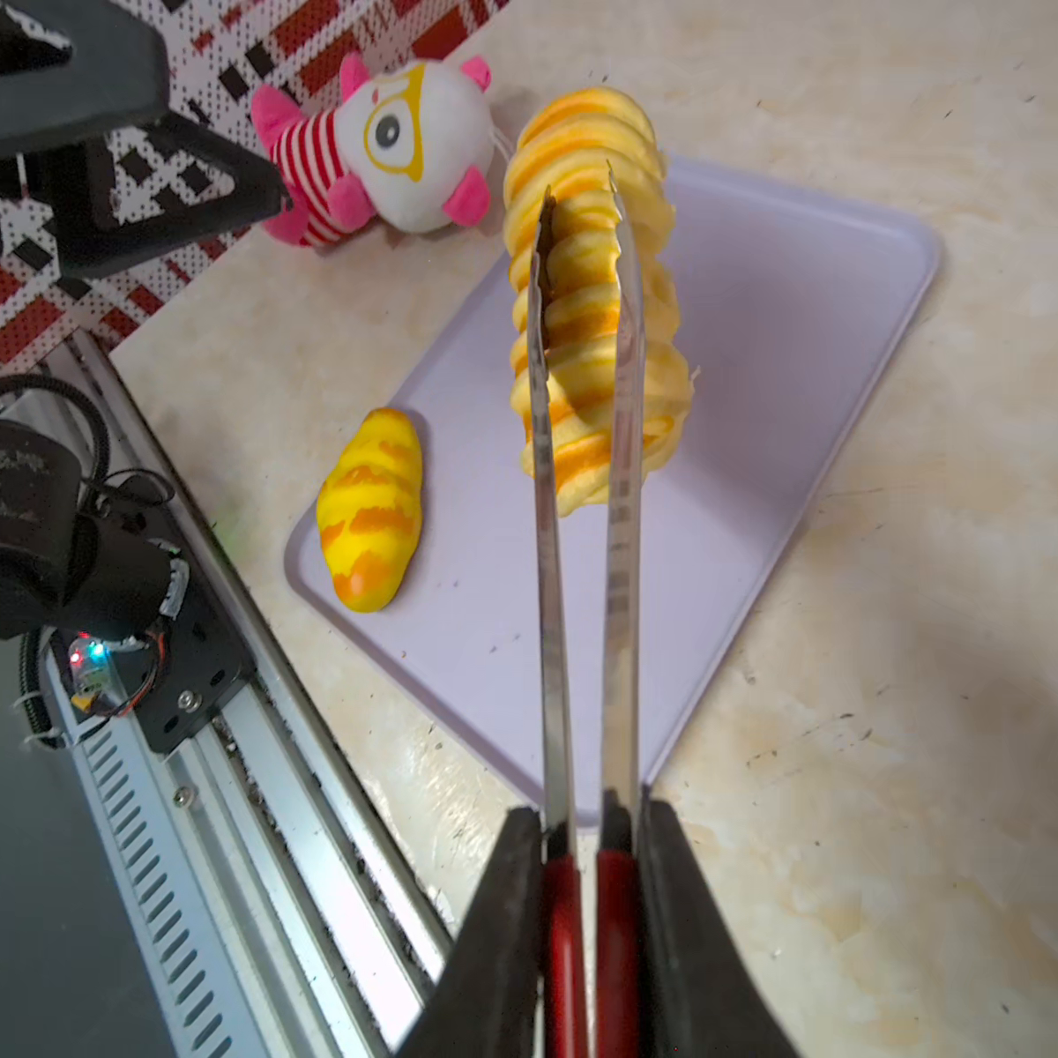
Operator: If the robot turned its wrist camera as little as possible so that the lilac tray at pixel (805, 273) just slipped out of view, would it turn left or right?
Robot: left
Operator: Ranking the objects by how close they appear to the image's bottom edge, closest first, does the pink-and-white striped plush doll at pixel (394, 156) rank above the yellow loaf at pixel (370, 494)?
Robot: no
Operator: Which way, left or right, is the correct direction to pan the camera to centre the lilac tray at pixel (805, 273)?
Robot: right
